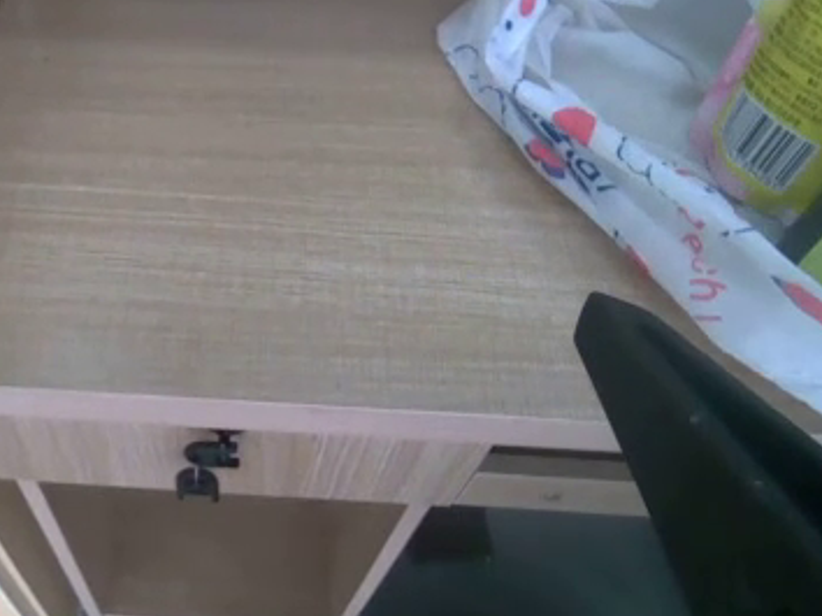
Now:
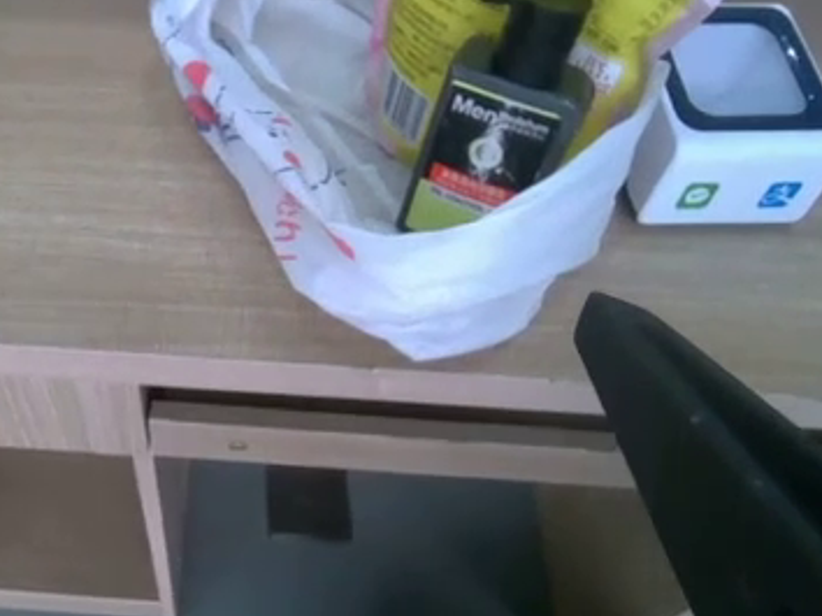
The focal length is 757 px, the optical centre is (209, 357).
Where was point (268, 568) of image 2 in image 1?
[413, 591]
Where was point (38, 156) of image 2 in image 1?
[374, 202]
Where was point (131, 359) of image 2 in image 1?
[540, 423]
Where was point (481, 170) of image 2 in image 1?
out of view
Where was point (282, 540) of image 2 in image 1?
[430, 570]
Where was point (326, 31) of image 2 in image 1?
[629, 66]
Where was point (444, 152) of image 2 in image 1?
out of view
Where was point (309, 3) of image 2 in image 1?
[606, 38]
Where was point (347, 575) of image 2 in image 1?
[493, 597]
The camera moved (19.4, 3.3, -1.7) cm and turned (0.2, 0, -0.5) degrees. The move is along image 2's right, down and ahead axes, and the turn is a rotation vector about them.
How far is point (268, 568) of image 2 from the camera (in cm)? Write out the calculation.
Match in image 1: (413, 591)
Lens distortion: small
With the camera's turn undone = (413, 591) rotated by (-0.2, 0, 0.5) degrees = (411, 596)
Parallax in x = 411 − 268 = 143 px
Pixels from centre = 411 − 209 = 202 px
Depth = (focal length × move right − pixels from centre × move ahead) / parallax = (757 × 19.4 − 202 × (-1.7)) / 143 = (14685.8 − (-343.4)) / 143 = 15029.2 / 143 = 105.1 cm
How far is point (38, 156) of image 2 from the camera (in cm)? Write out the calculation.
Match in image 1: (374, 202)
Lens distortion: small
With the camera's turn undone = (374, 202) rotated by (-0.2, 0, 0.5) degrees = (375, 206)
Parallax in x = 375 − 38 = 337 px
Pixels from centre = 375 − 209 = 166 px
Depth = (focal length × move right − pixels from centre × move ahead) / parallax = (757 × 19.4 − 166 × (-1.7)) / 337 = (14685.8 − (-282.2)) / 337 = 14968 / 337 = 44.4 cm
